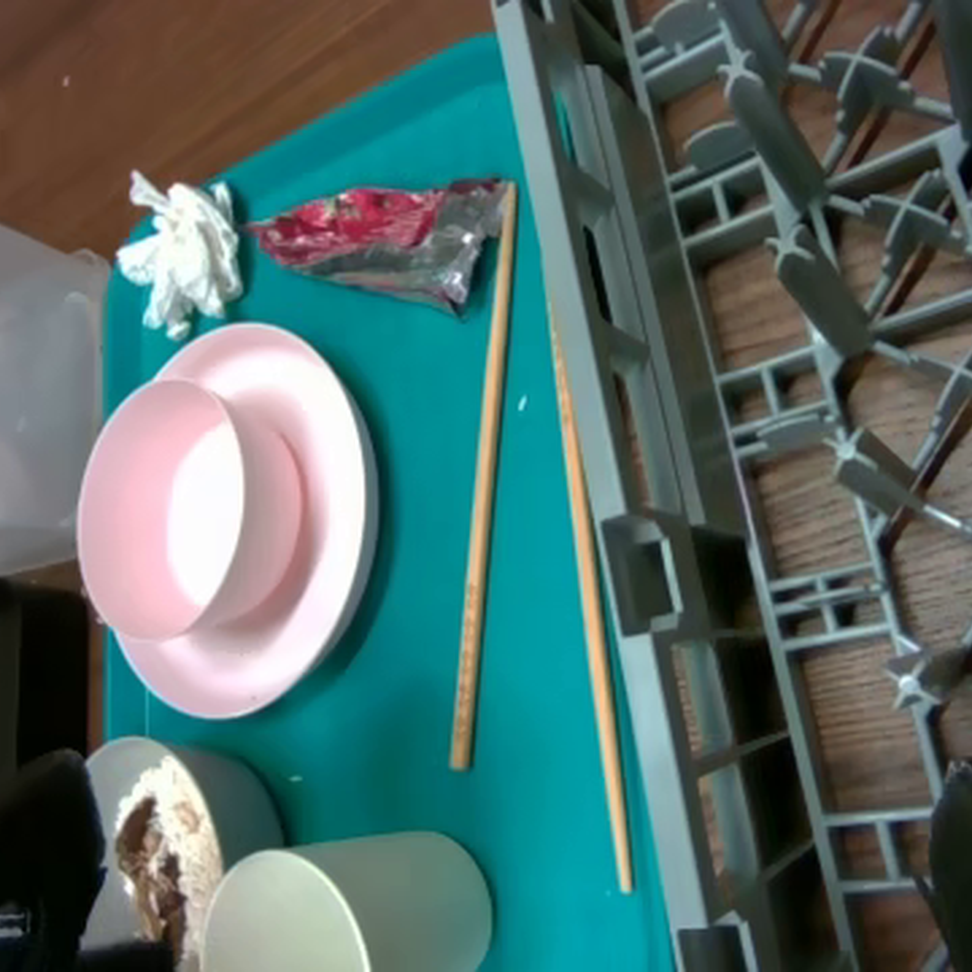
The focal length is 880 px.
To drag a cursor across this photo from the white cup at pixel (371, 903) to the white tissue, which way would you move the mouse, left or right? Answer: Left
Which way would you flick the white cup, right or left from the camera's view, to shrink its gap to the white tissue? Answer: Left
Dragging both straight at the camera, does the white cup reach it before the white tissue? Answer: Yes
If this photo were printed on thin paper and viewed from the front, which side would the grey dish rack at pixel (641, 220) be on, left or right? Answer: Right
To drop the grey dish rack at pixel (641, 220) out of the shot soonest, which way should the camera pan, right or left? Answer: Left
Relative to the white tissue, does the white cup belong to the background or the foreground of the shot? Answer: The foreground
